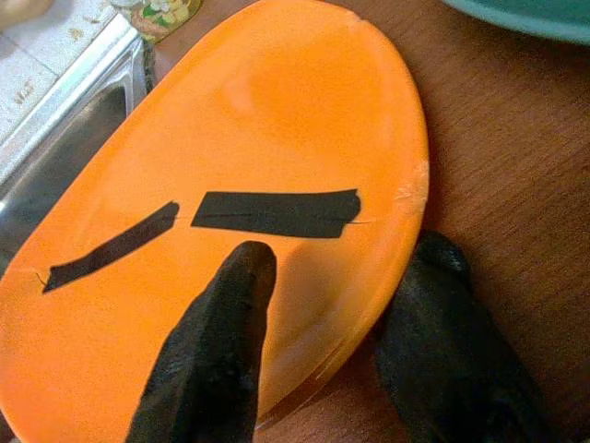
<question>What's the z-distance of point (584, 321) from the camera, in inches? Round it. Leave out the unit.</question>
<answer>3</answer>
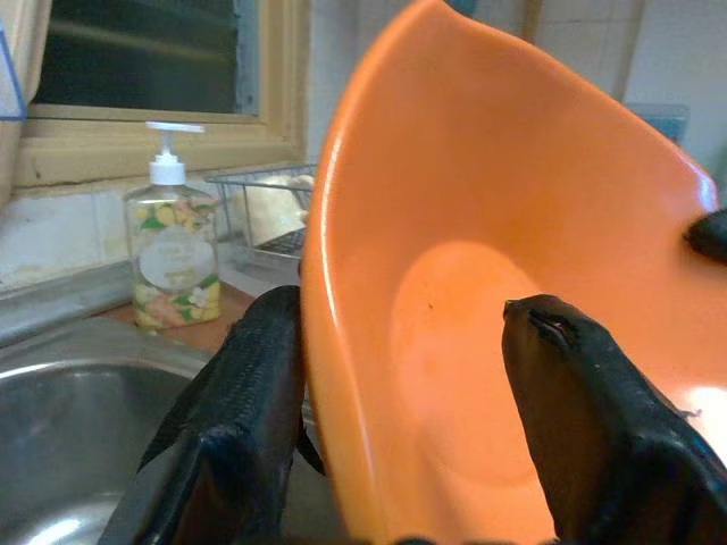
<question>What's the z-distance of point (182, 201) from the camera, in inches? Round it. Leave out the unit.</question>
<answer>16</answer>
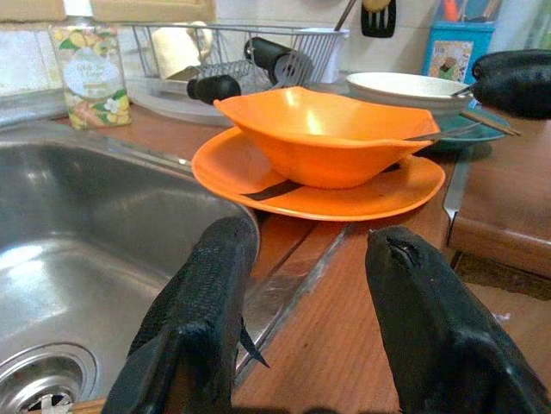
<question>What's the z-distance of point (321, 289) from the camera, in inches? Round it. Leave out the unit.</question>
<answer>8</answer>
